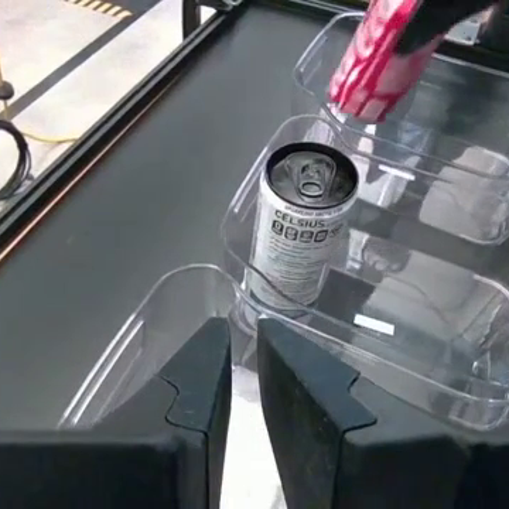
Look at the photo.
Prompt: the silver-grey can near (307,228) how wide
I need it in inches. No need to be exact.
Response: Approximately 2 in

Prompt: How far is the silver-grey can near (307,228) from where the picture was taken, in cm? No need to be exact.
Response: Approximately 26 cm

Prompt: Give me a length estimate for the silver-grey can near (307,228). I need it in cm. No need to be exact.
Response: Approximately 10 cm

